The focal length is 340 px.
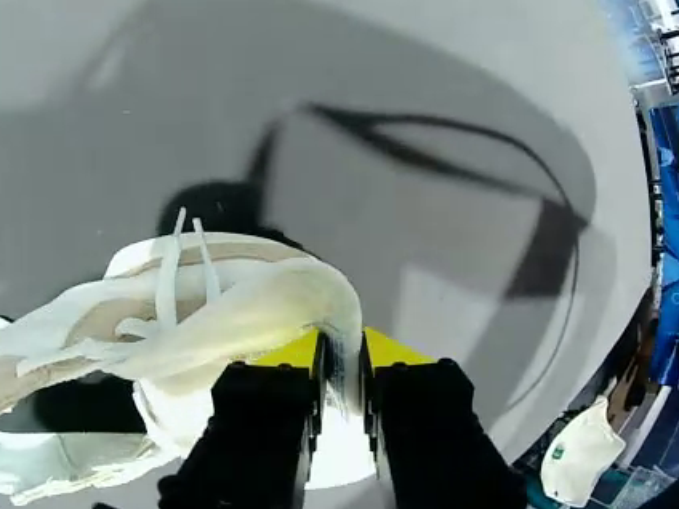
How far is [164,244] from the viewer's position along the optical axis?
16.3cm

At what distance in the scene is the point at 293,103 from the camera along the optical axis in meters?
0.192

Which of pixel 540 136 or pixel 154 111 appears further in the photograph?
pixel 540 136

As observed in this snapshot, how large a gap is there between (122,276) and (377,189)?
0.166 meters

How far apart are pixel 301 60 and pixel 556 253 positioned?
31.3 cm

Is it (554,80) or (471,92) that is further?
(554,80)

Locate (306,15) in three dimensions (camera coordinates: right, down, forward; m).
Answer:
(-0.023, -0.159, 0.186)

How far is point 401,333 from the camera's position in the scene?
0.797 feet

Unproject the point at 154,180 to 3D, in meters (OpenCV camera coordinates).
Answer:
(-0.104, -0.039, 0.168)

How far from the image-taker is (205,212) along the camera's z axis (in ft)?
0.596

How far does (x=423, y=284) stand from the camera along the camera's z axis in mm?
245

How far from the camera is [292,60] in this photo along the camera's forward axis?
0.187 meters

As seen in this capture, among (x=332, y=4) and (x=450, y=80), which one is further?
(x=450, y=80)

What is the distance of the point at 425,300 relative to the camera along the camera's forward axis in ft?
0.812

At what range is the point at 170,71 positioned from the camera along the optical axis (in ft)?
0.527

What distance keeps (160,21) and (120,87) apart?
1.93 inches

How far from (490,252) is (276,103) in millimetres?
207

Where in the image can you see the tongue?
(241,319)
